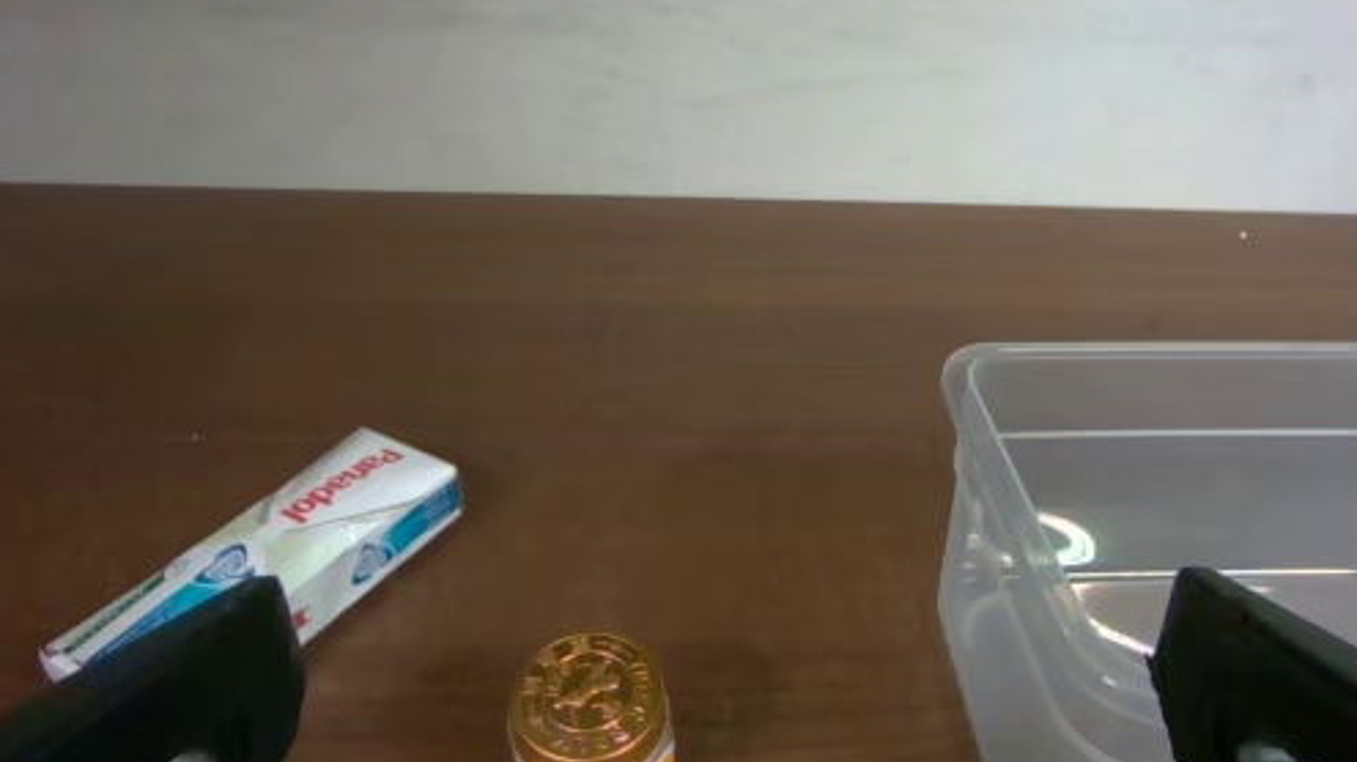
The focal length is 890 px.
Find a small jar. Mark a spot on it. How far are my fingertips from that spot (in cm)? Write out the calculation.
Where the fingertips would meet: at (730, 621), depth ~ 9.5 cm
Small jar: at (590, 719), depth ~ 21.9 cm
Forward = object depth - fingertip depth = 21.9 - 9.5 = 12.4 cm
Right of the fingertips ~ -3.6 cm
Down from the fingertips ~ 6.8 cm
Total distance = sqrt(forward**2 + right**2 + down**2) = sqrt(12.4**2 + (-3.6)**2 + 6.8**2) = 14.6 cm
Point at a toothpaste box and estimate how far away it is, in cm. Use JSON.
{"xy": [365, 505], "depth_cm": 31.3}
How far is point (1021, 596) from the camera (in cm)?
22.0
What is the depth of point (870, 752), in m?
0.268
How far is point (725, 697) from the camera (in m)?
0.284
